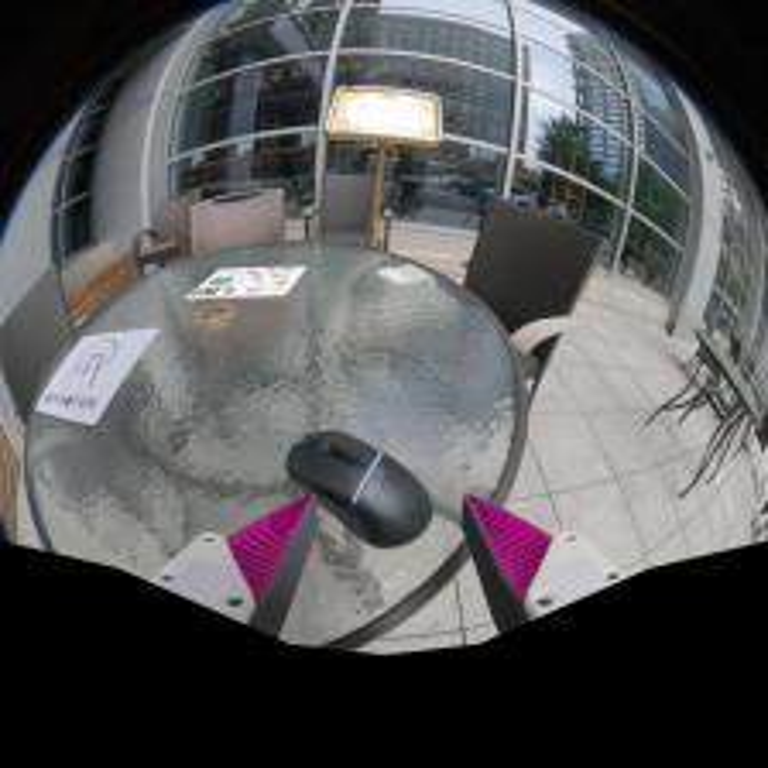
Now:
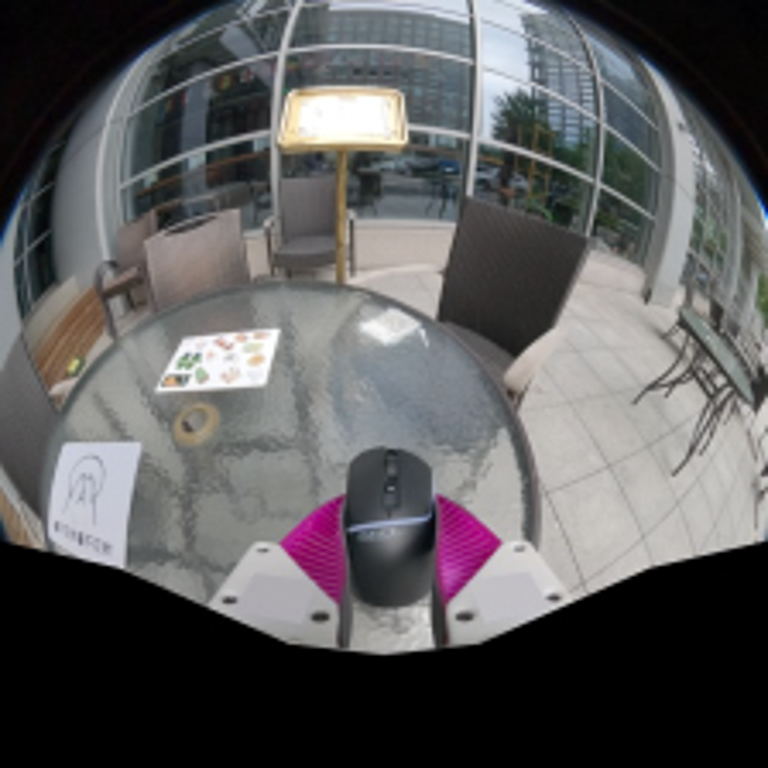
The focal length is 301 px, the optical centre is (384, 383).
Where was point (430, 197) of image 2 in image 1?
[468, 212]
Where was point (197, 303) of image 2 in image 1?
[235, 250]
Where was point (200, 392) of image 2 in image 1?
[225, 299]
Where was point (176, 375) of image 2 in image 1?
[206, 289]
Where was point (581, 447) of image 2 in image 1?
[589, 456]
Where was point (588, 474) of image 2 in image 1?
[594, 483]
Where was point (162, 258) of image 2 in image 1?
[205, 224]
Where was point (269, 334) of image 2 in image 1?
[295, 269]
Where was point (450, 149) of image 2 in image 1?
[489, 163]
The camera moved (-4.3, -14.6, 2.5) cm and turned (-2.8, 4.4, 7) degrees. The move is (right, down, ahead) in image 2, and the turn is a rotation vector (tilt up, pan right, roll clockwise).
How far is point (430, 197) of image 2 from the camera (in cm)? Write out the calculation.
In image 1: (468, 212)
Lens distortion: too large to triangulate
Estimated depth ≈ 257.6 cm
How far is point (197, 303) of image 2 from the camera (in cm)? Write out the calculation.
In image 1: (235, 250)
Lens distortion: too large to triangulate
Estimated depth ≈ 62.5 cm
